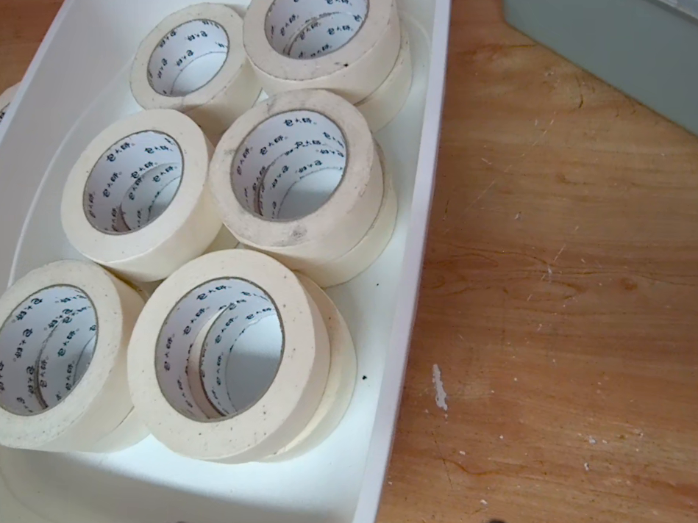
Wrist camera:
What distance separates the spot at 459,208 from the camera in centimetres? 37.0
How far would I have to move to get from the spot at 459,208 to the spot at 453,413 in a straight line in centimetres? 13.9
Which is at a greater distance from the camera, the spot at 235,92 or the spot at 453,413? spot at 235,92
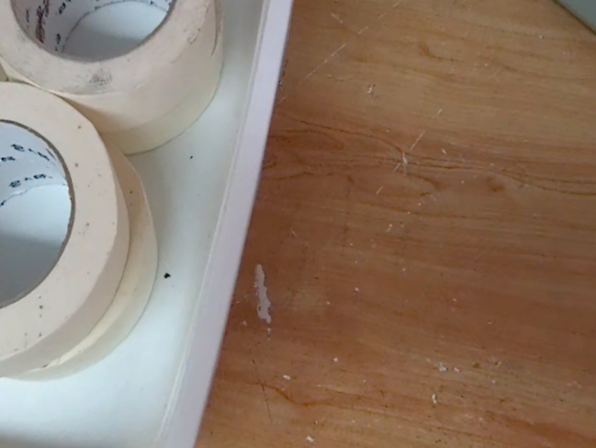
What distance separates the spot at 104,74 from the camera in centimetres? 26.2
How far would I have to move to get from the spot at 580,160 to the spot at 104,74 in a straight line in centimetres? 25.6
Which is at a greater distance from the camera, the spot at 310,59 or the spot at 160,400? spot at 310,59
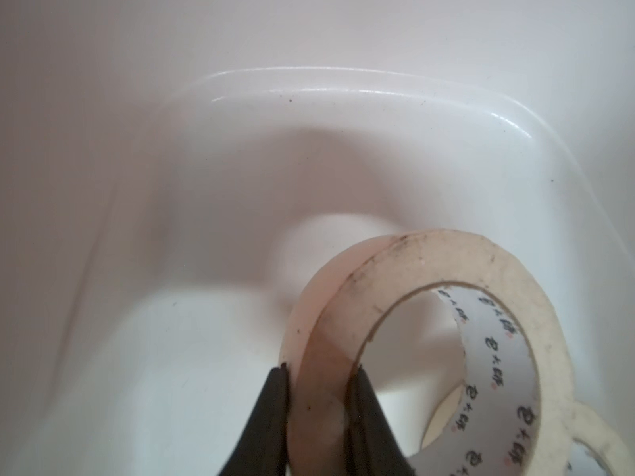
What distance separates the spot at 163,265 from the camera in centimetres? 15.3
How far would I have to move to get from the spot at 125,442 to the spot at 550,48 in a straight line in centimetres? 30.9
Which is at a greater distance from the camera, the spot at 236,372 or the spot at 515,443? spot at 236,372
